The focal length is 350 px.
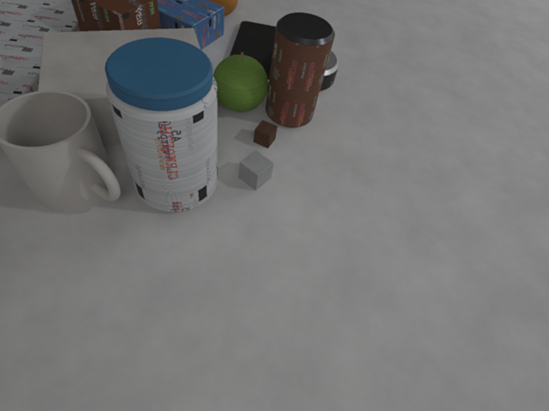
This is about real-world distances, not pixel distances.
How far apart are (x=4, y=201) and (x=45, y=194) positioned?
0.06 m

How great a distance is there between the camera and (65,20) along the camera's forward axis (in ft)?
1.70

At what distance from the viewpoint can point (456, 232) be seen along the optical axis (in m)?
0.40

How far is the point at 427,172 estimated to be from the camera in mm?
452

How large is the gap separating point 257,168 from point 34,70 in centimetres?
31.8

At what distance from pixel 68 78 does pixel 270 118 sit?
23.3 centimetres

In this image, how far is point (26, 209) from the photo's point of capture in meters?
0.35

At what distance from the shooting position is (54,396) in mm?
260

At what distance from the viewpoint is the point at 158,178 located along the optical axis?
12.57 inches

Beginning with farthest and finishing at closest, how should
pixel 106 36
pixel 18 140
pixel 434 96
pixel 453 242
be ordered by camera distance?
pixel 434 96 → pixel 106 36 → pixel 453 242 → pixel 18 140

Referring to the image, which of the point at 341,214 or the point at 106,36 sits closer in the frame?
the point at 341,214

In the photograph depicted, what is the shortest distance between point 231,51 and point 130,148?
0.31 meters

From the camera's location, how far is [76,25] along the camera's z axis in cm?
51.6

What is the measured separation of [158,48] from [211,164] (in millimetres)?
109

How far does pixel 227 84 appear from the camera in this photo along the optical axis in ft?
1.40

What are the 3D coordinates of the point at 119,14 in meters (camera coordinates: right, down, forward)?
(-0.198, -0.244, 0.449)

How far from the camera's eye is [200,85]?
0.27 metres

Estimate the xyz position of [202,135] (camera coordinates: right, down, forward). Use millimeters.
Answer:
(-61, -60, 300)

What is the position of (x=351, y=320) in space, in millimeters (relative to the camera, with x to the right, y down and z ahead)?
(70, 106, 323)

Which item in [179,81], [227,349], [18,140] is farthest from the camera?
[18,140]

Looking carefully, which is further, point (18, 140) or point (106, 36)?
point (106, 36)

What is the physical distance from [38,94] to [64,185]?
0.09 meters
